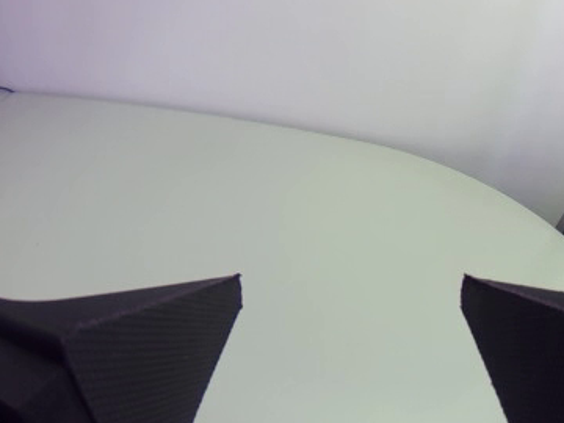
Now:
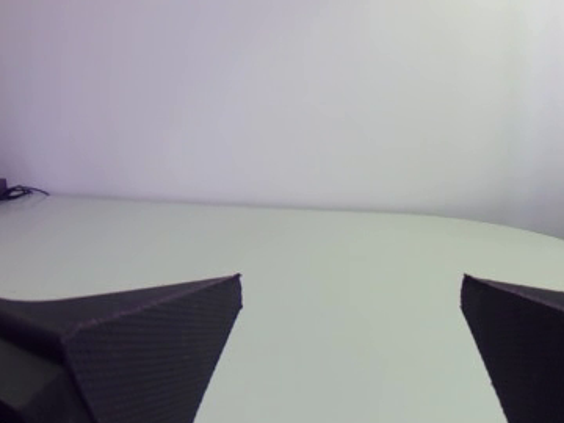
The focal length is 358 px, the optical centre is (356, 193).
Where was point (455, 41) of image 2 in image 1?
out of view
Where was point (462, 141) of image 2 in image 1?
[454, 83]
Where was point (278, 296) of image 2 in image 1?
[234, 244]
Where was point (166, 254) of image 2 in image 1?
[127, 178]
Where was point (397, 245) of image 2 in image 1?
[364, 187]
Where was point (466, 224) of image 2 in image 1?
[438, 170]
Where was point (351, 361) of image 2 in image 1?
[298, 333]
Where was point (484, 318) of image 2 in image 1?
on the gripper
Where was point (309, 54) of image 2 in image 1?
out of view
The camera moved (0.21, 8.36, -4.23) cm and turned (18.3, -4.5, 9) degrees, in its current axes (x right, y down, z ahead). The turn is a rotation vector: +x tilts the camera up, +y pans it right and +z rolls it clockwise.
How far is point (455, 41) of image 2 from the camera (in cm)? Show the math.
Same point in image 1: out of view, so can't triangulate
Depth by eye ~ 71.5 cm
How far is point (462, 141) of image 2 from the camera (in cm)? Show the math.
Same point in image 1: (454, 83)
Lens distortion: too large to triangulate
Depth by eye ~ 77.5 cm
